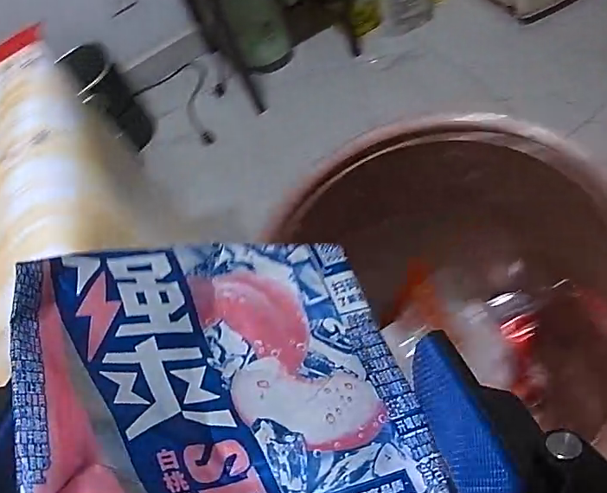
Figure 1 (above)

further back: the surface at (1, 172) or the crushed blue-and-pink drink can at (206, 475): surface at (1, 172)
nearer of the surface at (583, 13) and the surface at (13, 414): surface at (13, 414)
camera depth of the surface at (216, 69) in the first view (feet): 5
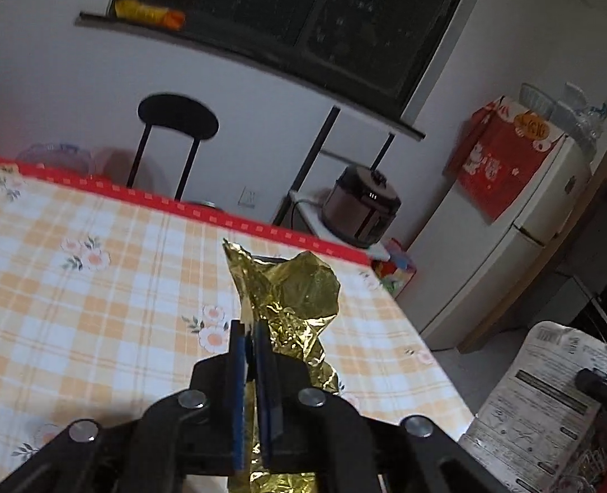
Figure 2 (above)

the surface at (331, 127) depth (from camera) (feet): 5
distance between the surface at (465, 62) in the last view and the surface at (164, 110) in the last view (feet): 5
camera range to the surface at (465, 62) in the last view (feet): 5
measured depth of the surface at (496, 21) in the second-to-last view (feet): 5
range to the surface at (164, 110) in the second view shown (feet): 3
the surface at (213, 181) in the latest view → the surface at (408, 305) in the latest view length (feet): 4
